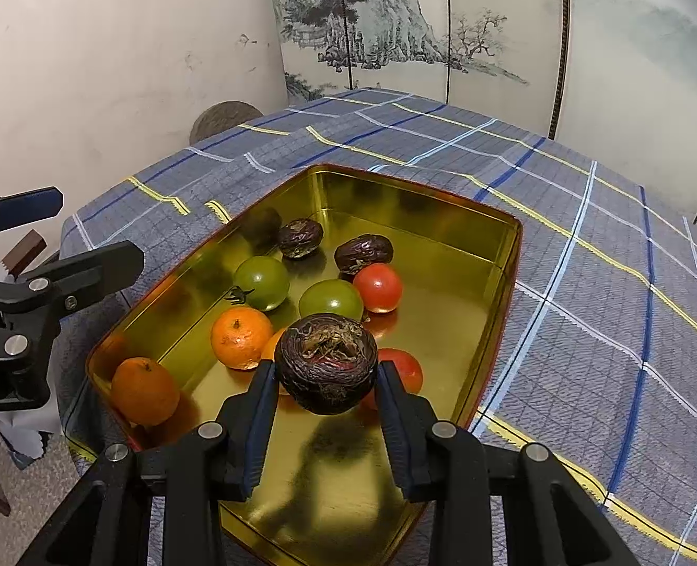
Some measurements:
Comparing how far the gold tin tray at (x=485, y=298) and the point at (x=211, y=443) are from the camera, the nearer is the point at (x=211, y=443).
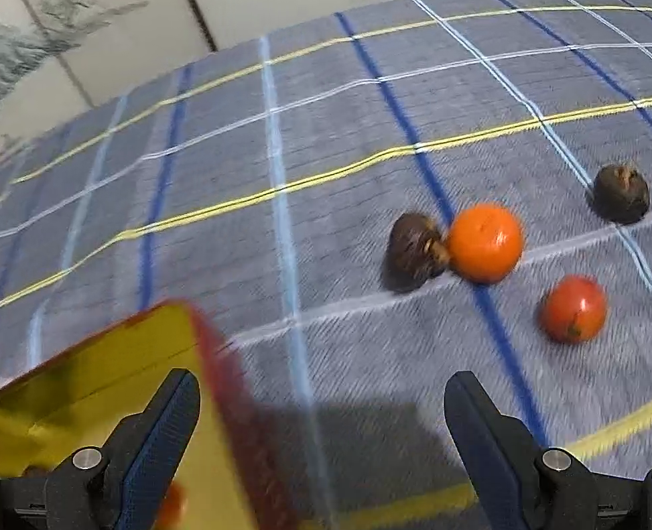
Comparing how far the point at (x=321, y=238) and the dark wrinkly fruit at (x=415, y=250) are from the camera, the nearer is the dark wrinkly fruit at (x=415, y=250).
